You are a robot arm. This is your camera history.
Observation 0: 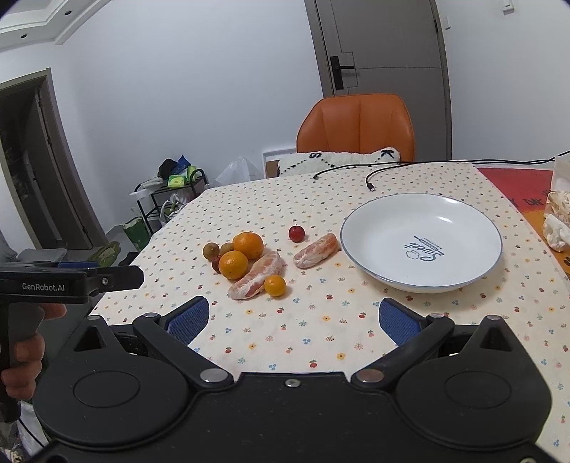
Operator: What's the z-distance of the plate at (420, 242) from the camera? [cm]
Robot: 33.2 cm.
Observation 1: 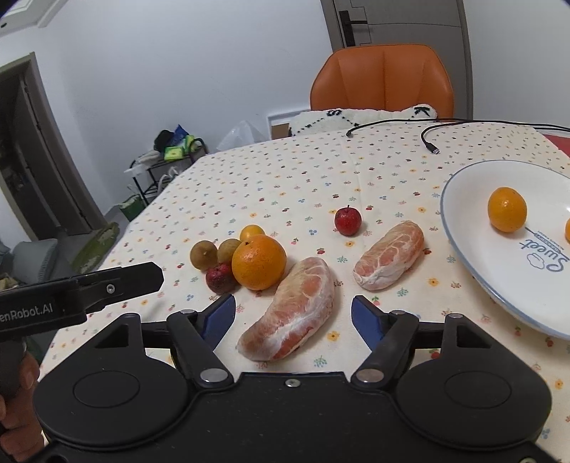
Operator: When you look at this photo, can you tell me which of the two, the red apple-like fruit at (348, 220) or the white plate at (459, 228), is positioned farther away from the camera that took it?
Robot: The red apple-like fruit.
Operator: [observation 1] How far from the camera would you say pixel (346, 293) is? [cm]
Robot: 18.7 cm.
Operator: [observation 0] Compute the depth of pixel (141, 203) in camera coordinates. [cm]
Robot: 208.1 cm.
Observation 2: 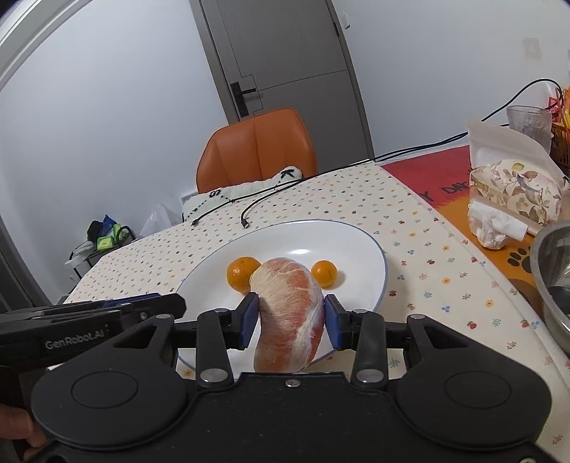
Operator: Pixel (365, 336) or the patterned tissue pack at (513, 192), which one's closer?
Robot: Pixel (365, 336).
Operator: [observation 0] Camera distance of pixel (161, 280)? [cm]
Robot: 38.2 cm.
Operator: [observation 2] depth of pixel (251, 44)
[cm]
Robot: 136.4 cm.
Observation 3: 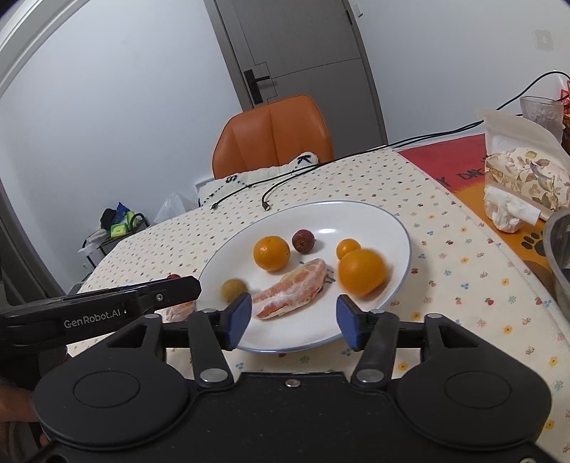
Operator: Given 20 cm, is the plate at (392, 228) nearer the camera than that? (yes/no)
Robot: No.
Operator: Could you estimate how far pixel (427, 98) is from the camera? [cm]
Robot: 101.2 cm.
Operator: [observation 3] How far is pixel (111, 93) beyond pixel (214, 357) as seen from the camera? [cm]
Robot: 130.7 cm.
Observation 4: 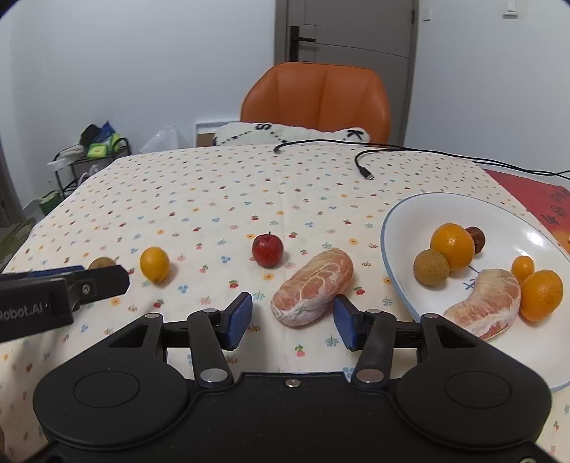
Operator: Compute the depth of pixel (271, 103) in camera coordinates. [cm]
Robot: 80.1 cm.
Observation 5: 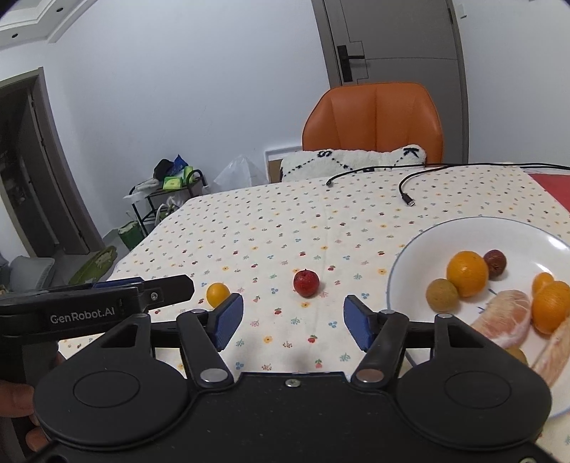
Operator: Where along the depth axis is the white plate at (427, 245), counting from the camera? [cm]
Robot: 21.9 cm.
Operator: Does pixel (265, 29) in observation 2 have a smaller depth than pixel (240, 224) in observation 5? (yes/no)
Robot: No.
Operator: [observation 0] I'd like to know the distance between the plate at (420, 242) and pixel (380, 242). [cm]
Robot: 5.7 cm.
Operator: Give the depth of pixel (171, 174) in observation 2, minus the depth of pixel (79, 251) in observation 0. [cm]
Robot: -74.1 cm.
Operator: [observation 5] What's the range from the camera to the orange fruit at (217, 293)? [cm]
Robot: 24.9 cm.
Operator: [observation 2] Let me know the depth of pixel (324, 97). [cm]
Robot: 158.3 cm.
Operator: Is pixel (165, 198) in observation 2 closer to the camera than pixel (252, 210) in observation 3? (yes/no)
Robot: No.
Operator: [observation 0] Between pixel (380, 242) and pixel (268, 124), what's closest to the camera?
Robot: Pixel (380, 242).
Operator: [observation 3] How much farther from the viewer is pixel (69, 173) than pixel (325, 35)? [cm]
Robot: 22.7 cm.
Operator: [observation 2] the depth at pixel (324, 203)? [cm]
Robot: 44.0 cm.
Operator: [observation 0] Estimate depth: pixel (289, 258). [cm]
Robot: 37.2 cm.
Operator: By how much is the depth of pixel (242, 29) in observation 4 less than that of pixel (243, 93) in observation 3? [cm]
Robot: 32.2 cm.
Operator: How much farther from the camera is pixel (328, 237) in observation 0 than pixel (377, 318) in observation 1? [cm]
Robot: 26.4 cm.
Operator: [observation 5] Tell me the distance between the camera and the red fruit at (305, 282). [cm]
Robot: 24.2 cm.
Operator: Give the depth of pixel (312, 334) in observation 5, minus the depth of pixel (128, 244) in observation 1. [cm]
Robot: -10.9 cm.
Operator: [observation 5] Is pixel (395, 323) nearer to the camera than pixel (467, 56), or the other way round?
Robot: Pixel (395, 323).
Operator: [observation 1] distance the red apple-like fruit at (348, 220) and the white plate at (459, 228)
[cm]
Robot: 9.5 cm.
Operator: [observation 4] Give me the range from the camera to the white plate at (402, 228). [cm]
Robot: 19.5 cm.
